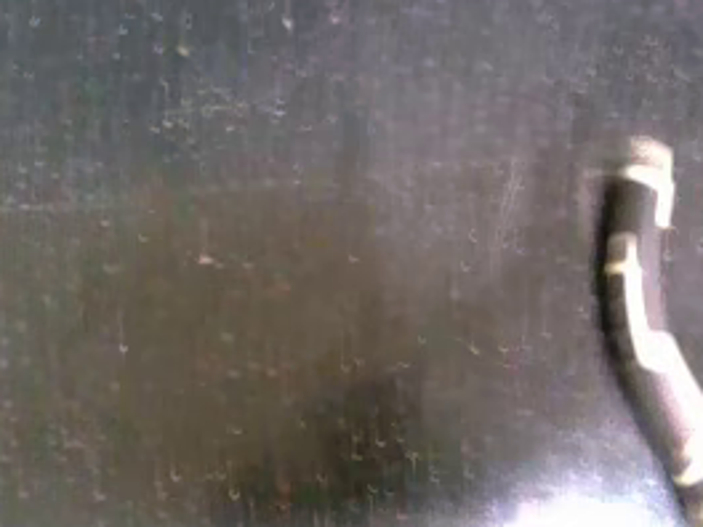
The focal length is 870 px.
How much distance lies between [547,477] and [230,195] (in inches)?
4.33

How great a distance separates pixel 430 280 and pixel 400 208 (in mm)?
21

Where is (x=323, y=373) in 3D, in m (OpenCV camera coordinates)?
(-0.006, 0.028, 0.222)

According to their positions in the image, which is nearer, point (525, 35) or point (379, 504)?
point (379, 504)

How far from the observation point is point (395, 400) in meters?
0.221

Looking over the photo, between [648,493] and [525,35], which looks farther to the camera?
[525,35]

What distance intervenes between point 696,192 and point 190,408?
0.146 metres

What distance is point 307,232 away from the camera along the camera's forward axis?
0.748ft

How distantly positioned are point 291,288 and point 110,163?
0.057 metres

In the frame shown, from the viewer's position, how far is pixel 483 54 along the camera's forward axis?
0.774ft

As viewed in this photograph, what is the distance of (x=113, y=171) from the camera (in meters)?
0.231

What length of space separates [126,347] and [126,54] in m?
0.077

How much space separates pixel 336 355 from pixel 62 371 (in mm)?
68

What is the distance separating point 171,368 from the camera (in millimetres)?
222

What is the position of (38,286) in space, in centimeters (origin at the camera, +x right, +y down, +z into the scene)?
(-7.8, 0.6, 22.6)

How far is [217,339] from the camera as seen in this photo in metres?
0.224

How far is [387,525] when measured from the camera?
21.6cm

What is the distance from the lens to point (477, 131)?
232 millimetres

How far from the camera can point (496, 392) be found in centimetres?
22.1

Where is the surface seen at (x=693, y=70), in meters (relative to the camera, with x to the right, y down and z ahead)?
(0.096, -0.054, 0.235)
